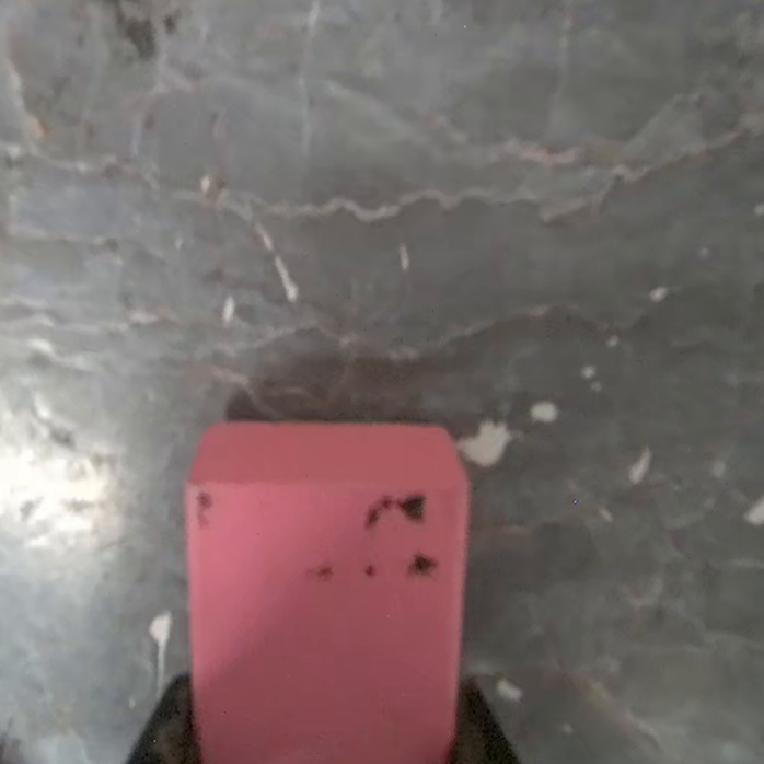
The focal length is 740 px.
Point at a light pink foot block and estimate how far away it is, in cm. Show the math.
Position in the image: (328, 516)
Opposite edges: (194, 687), (456, 687)
Span in the image = 456 - 194 = 262 px
Actual span ≈ 3.1 cm
Distance from the camera = focal length × actual span / span in the image = 740 × 3.1 / 262 = 8.8 cm
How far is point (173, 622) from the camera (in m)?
0.097
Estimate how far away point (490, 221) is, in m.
0.087
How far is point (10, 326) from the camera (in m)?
0.089
